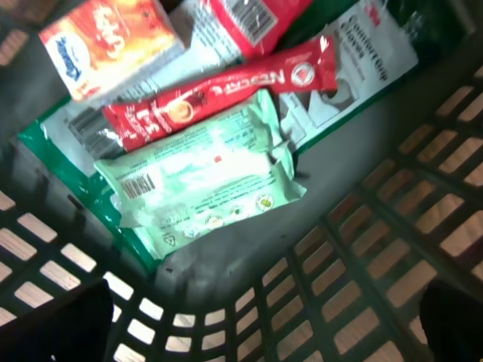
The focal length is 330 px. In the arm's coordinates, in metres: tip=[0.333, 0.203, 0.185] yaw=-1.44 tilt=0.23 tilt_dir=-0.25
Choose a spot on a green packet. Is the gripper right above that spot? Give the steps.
Green packet: at (206, 177)
Spot straight below the gripper: (245, 185)
Error right in the image ≈ -0.027 m
Error up in the image ≈ 0.006 m
Image right, in the arm's axes = (cos(yaw), sin(yaw)) = (cos(-1.44), sin(-1.44)) = (0.130, -0.991)
Image up, in the arm's axes = (-sin(yaw), cos(yaw)) = (0.991, 0.130)
Move = error right × image right + error up × image up = -0.027 × (0.130, -0.991) + 0.006 × (0.991, 0.130) = (0.002, 0.028) m
Target = tip + move = (0.333, 0.203) + (0.002, 0.028) = (0.335, 0.231) m
Distance to move = √(0.002² + 0.028²) = 0.028 m
Lined up (within 0.02 m)? 0.028 ≥ 0.02, so no
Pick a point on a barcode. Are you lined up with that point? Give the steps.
Barcode: at (137, 185)
Spot straight below the gripper: (245, 185)
Error right in the image ≈ -0.074 m
Error up in the image ≈ -0.001 m
Image right, in the arm's axes = (cos(yaw), sin(yaw)) = (cos(-1.44), sin(-1.44)) = (0.130, -0.991)
Image up, in the arm's axes = (-sin(yaw), cos(yaw)) = (0.991, 0.130)
Move = error right × image right + error up × image up = -0.074 × (0.130, -0.991) + (-0.001) × (0.991, 0.130) = (-0.011, 0.073) m
Target = tip + move = (0.333, 0.203) + (-0.011, 0.073) = (0.322, 0.276) m
Distance to move = √((-0.011)² + 0.073²) = 0.074 m
Lined up (within 0.02 m)? 0.074 ≥ 0.02, so no
